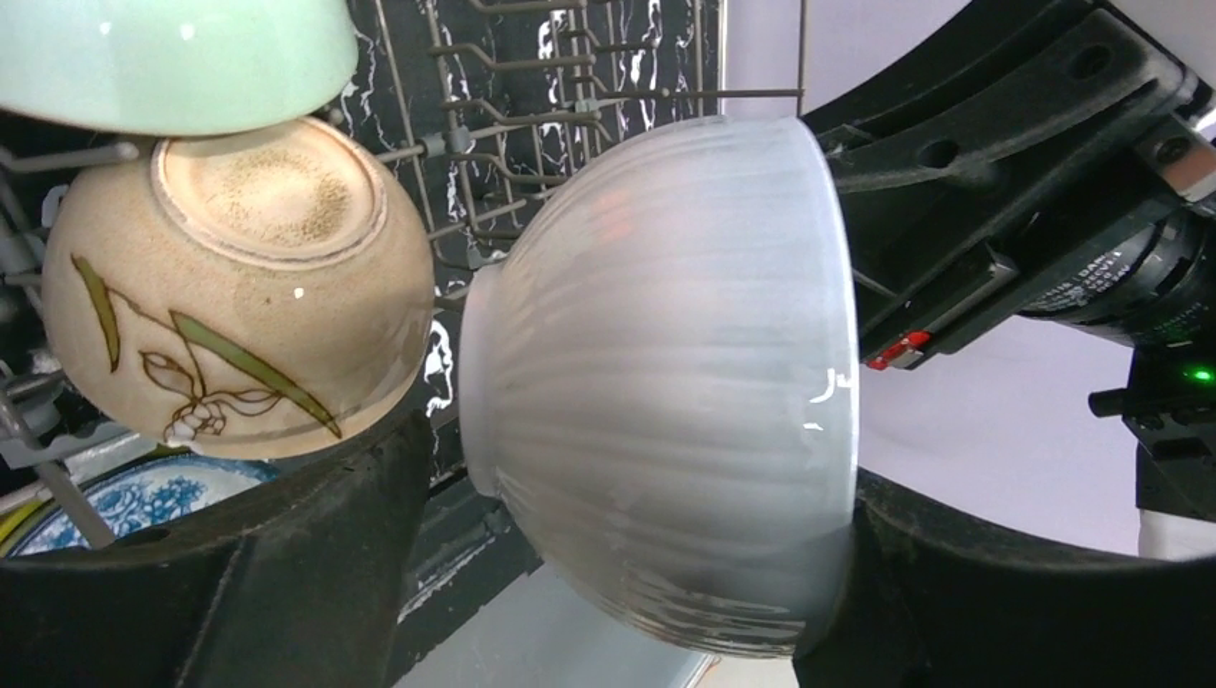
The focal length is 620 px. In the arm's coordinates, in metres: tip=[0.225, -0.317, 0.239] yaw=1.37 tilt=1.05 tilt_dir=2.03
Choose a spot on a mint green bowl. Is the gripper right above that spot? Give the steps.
Mint green bowl: pixel (162, 68)
Spot straight below the gripper: (384, 360)
Gap right in the picture ≈ -0.040 m
Gap up in the picture ≈ 0.082 m
Picture right, in the arm's axes = (cos(yaw), sin(yaw)) = (cos(1.37), sin(1.37)) = (0.199, 0.980)
Picture up, in the arm's axes = (-sin(yaw), cos(yaw)) = (-0.980, 0.199)
Move = gap right · picture right + gap up · picture up = -0.040 · (0.199, 0.980) + 0.082 · (-0.980, 0.199) = (-0.088, -0.023) m
Goal = tip + move = (0.225, -0.317) + (-0.088, -0.023) = (0.137, -0.340) m
Distance to move = √((-0.088)² + (-0.023)²) = 0.091 m
Lined up (within 0.02 m)? 0.091 ≥ 0.02, so no
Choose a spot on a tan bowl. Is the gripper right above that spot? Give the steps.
Tan bowl: pixel (238, 273)
Spot straight below the gripper: (384, 360)
Gap right in the picture ≈ -0.037 m
Gap up in the picture ≈ 0.033 m
Picture right, in the arm's axes = (cos(yaw), sin(yaw)) = (cos(1.37), sin(1.37)) = (0.199, 0.980)
Picture up, in the arm's axes = (-sin(yaw), cos(yaw)) = (-0.980, 0.199)
Move = gap right · picture right + gap up · picture up = -0.037 · (0.199, 0.980) + 0.033 · (-0.980, 0.199) = (-0.040, -0.030) m
Goal = tip + move = (0.225, -0.317) + (-0.040, -0.030) = (0.185, -0.347) m
Distance to move = √((-0.040)² + (-0.030)²) = 0.050 m
Lined up (within 0.02 m)? 0.050 ≥ 0.02, so no
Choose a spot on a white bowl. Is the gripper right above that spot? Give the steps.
White bowl: pixel (656, 379)
Spot straight below the gripper: (384, 360)
Gap right in the picture ≈ -0.034 m (as if seen from straight overhead; perspective puts the point's pixel right of the landing spot)
Gap up in the picture ≈ 0.031 m (as if seen from straight overhead; perspective puts the point's pixel below the landing spot)
Picture right, in the arm's axes = (cos(yaw), sin(yaw)) = (cos(1.37), sin(1.37)) = (0.199, 0.980)
Picture up, in the arm's axes = (-sin(yaw), cos(yaw)) = (-0.980, 0.199)
Move = gap right · picture right + gap up · picture up = -0.034 · (0.199, 0.980) + 0.031 · (-0.980, 0.199) = (-0.037, -0.027) m
Goal = tip + move = (0.225, -0.317) + (-0.037, -0.027) = (0.188, -0.344) m
Distance to move = √((-0.037)² + (-0.027)²) = 0.046 m
Lined up (within 0.02 m)? 0.046 ≥ 0.02, so no
